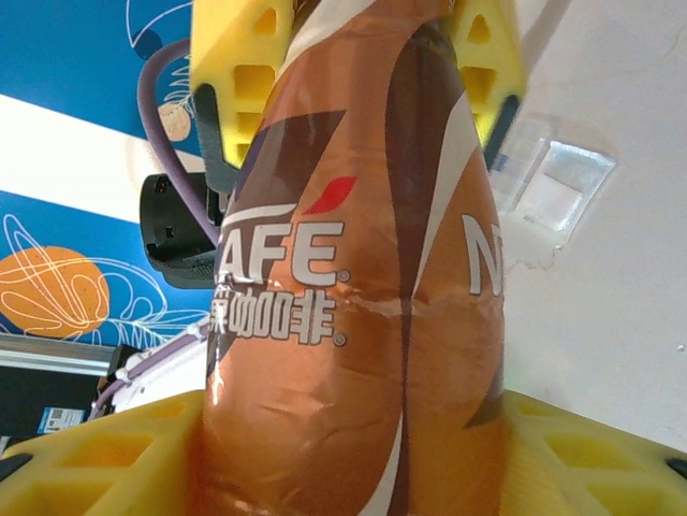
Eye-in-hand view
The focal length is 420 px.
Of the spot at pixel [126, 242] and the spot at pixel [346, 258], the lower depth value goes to the spot at pixel [346, 258].
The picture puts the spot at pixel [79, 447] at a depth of 6.7 centimetres.
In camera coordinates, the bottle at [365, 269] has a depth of 6.6 centimetres.
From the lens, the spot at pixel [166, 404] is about 8.1 centimetres away.
